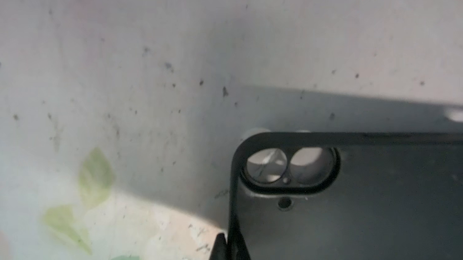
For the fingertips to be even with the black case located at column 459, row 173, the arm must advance 0.008 m.
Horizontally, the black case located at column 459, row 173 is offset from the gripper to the right.
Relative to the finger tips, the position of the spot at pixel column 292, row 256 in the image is lower.
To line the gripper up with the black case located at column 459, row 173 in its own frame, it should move 0.100 m to the right and 0.030 m up.
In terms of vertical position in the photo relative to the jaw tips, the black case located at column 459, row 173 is further up.
